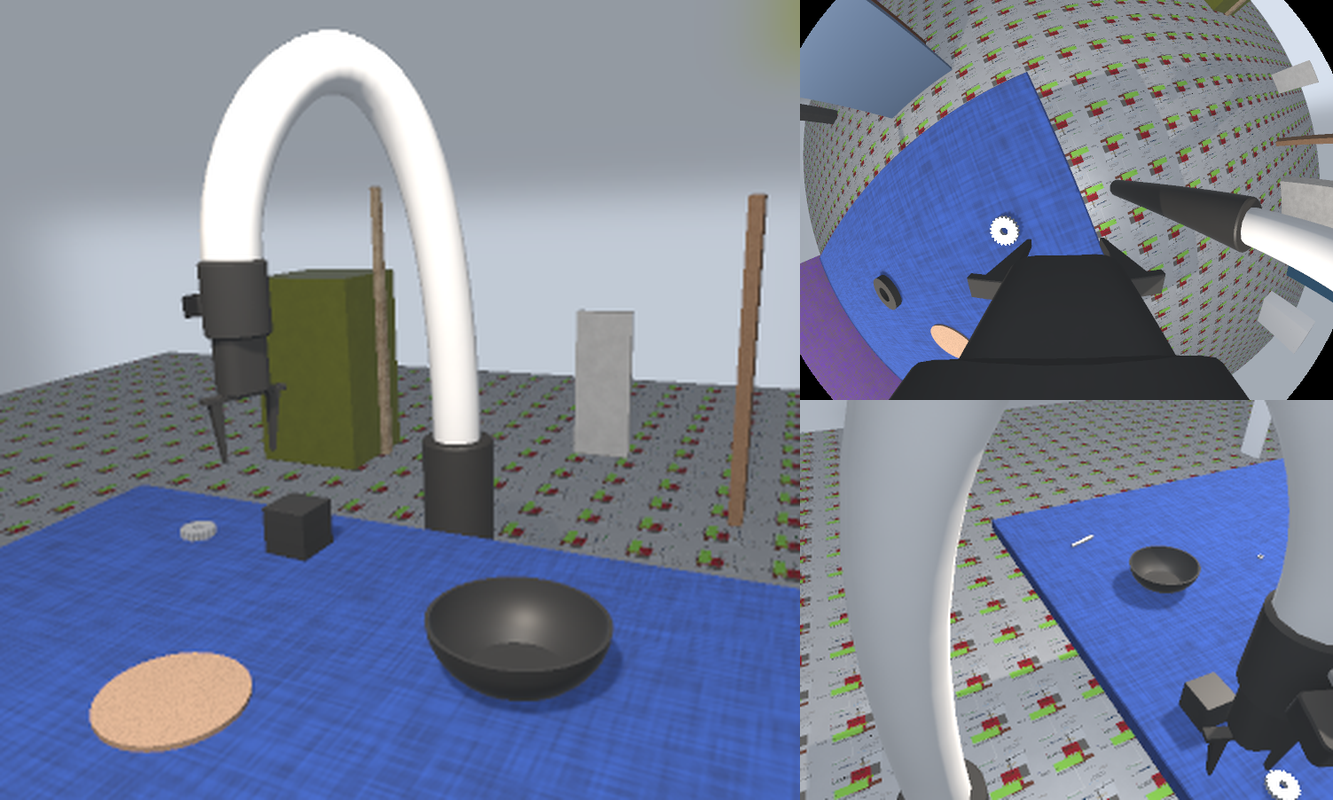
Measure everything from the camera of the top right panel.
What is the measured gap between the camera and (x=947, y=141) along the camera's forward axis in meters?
0.191

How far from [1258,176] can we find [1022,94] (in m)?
1.877

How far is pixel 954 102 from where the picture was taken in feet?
3.013

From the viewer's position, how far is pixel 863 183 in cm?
96.6

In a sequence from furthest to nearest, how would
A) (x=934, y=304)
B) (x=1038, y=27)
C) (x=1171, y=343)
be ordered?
(x=1171, y=343)
(x=1038, y=27)
(x=934, y=304)

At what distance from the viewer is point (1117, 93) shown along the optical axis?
0.930 metres

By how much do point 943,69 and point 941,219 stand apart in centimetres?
125.0

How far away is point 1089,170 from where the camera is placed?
986 mm

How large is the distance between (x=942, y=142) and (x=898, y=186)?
10.5 cm

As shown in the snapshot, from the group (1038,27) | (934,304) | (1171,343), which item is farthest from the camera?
(1171,343)

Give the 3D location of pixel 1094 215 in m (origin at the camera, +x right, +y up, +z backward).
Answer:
(0.156, -0.082, -1.018)

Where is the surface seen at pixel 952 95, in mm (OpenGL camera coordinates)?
(-715, 665, -912)

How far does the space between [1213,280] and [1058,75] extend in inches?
73.19

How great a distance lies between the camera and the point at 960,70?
2.910 ft

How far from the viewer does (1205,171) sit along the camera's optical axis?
99.0 cm

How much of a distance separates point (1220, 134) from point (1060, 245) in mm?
1429

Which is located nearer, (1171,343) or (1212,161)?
(1212,161)

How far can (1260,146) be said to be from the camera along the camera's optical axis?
37.87 inches

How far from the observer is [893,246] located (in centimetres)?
20.9

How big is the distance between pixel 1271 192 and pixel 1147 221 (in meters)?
1.521

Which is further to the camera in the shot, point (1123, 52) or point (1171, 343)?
point (1171, 343)

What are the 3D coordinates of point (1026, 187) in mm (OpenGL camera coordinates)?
(-43, 14, -200)

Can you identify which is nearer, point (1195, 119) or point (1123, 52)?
point (1123, 52)
